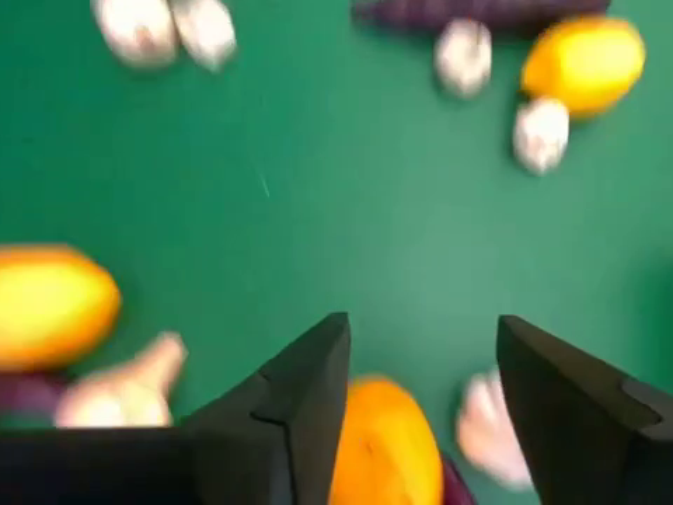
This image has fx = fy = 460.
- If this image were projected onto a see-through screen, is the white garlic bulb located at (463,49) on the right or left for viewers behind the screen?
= left
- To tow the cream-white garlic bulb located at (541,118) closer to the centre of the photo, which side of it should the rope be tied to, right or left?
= left
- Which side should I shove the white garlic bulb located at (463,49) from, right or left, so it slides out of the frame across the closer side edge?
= left
